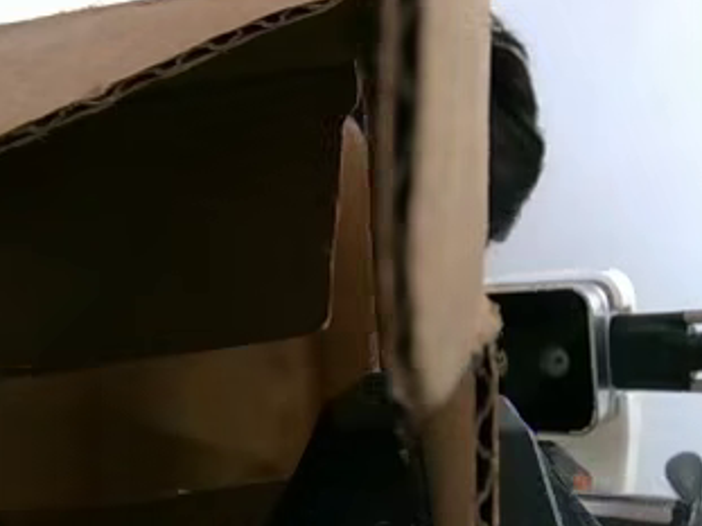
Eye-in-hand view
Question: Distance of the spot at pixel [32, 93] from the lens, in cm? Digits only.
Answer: 6

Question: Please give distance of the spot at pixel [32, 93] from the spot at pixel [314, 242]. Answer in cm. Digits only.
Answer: 7

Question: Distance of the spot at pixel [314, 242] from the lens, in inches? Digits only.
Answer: 5

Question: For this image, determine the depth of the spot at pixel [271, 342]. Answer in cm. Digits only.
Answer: 15

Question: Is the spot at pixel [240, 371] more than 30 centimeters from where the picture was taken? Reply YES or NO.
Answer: NO

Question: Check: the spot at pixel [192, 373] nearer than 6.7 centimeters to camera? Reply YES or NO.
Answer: NO

